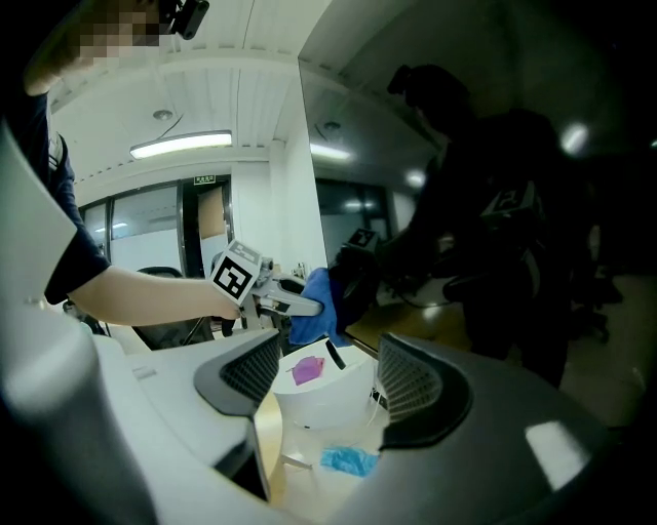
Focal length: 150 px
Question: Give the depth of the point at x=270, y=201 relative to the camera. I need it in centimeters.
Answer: 229.8 cm

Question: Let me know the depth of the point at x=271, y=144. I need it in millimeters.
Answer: 1998 mm

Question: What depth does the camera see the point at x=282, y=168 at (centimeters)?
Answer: 209.8 cm

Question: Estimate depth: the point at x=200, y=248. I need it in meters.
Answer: 2.323 m

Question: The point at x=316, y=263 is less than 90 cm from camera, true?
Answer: no

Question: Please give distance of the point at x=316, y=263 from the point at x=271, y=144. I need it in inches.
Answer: 80.9 in

